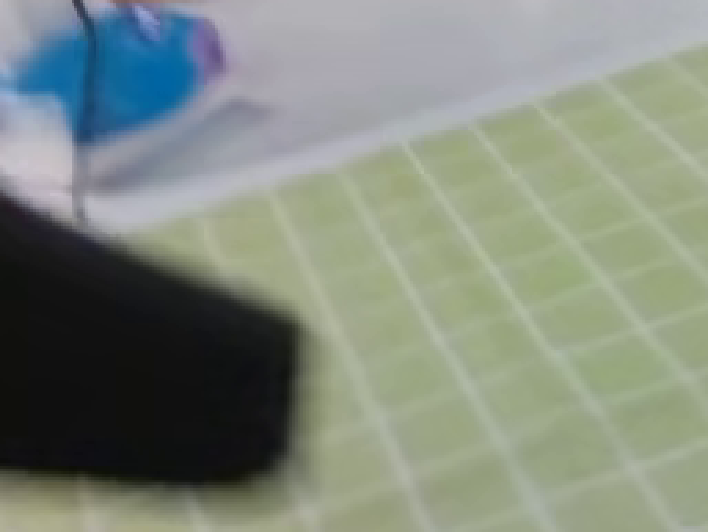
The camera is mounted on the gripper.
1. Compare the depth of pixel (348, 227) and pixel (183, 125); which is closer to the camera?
Pixel (348, 227), by the look of it.
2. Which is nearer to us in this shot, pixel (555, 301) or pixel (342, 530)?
That would be pixel (342, 530).
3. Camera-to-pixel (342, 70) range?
106.8 centimetres, roughly.
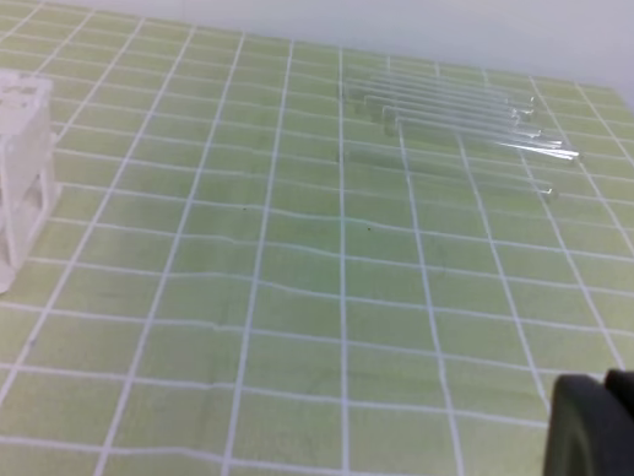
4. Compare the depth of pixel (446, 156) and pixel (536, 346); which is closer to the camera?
Pixel (536, 346), by the look of it.
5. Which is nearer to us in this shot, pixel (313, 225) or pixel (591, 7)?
That would be pixel (313, 225).
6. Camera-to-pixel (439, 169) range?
54.8 centimetres, roughly.
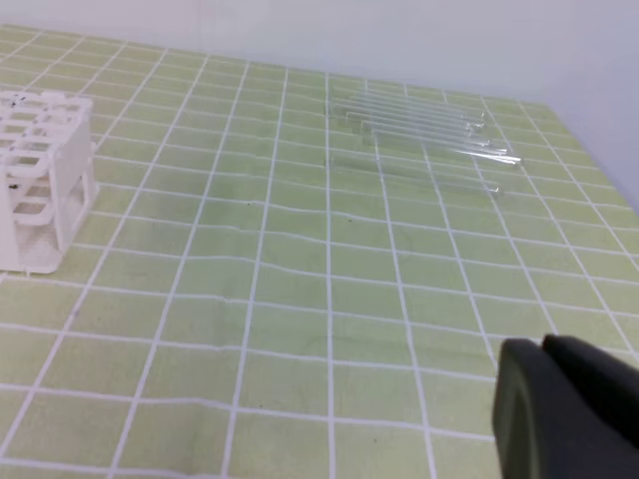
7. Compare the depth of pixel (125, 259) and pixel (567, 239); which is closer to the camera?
Pixel (125, 259), by the look of it.
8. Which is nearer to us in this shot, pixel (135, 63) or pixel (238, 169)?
That would be pixel (238, 169).
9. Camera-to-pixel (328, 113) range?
63.7 centimetres, roughly.
